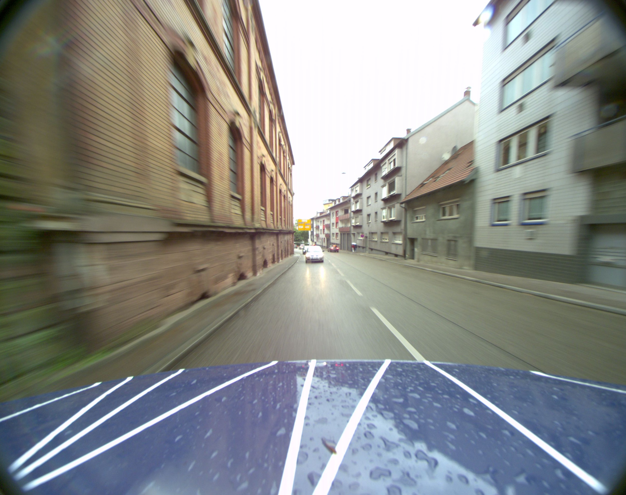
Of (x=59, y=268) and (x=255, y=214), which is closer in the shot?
(x=59, y=268)

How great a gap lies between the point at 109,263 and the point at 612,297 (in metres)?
12.3

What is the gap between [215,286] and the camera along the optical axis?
6751 millimetres

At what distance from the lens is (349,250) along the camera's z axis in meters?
47.2

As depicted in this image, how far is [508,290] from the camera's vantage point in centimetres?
805

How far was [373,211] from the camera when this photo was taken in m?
32.2

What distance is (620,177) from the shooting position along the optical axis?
21.2 feet

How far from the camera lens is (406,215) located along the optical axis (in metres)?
21.3

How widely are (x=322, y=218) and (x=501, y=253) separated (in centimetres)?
6175

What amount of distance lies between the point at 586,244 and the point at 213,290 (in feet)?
39.9

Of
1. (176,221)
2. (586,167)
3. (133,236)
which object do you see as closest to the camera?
(133,236)

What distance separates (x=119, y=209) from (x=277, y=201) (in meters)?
15.7

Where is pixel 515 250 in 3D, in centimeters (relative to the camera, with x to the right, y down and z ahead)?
(892, 0, 973)

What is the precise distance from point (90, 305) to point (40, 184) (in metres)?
1.62

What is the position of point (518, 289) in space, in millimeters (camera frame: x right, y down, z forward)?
(7447, 1429, 8024)

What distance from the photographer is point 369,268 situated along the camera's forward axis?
15481 millimetres

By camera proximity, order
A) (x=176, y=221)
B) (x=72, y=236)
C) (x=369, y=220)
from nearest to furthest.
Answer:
(x=72, y=236), (x=176, y=221), (x=369, y=220)

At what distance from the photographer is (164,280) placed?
14.7ft

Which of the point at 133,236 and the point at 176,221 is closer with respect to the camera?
the point at 133,236

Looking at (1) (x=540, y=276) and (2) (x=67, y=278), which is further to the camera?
(1) (x=540, y=276)

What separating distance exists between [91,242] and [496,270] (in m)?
14.3

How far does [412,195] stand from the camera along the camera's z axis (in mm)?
19956

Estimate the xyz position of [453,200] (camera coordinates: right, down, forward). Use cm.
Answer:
(889, -316, 1405)
